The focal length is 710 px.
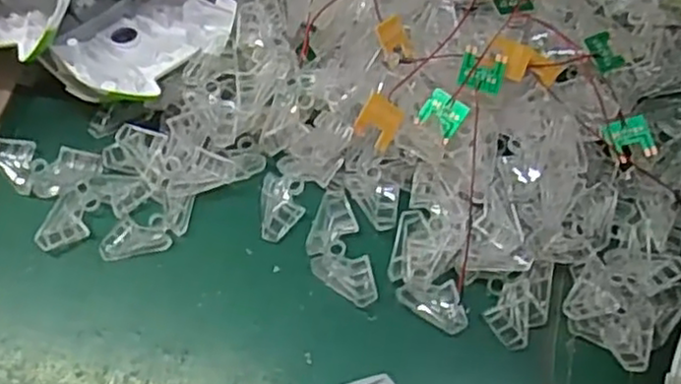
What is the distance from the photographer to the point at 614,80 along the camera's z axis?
1.419 ft

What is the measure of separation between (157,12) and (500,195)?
9.27 inches

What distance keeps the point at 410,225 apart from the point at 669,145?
16.9 centimetres

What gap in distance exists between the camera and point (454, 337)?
0.375m

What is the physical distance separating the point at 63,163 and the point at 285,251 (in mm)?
140

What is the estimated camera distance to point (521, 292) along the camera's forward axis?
380 millimetres

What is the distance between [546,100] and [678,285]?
12.3 cm

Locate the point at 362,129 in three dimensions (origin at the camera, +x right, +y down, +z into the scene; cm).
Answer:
(1.2, -3.5, 39.2)

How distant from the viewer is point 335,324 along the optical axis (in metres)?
0.378

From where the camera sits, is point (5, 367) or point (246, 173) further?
point (246, 173)

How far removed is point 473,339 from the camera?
1.233 ft

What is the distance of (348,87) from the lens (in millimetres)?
402

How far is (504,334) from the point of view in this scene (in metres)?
0.375

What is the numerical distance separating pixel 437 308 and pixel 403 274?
0.083 ft

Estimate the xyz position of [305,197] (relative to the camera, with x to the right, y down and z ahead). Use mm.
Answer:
(-20, 3, 405)

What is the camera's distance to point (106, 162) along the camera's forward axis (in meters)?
0.410

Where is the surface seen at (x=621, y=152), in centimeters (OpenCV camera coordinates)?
(16.4, -2.3, 41.2)

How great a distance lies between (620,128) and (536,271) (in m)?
0.103

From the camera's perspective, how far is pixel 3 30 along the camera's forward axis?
15.68 inches

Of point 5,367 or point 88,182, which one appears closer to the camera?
point 5,367
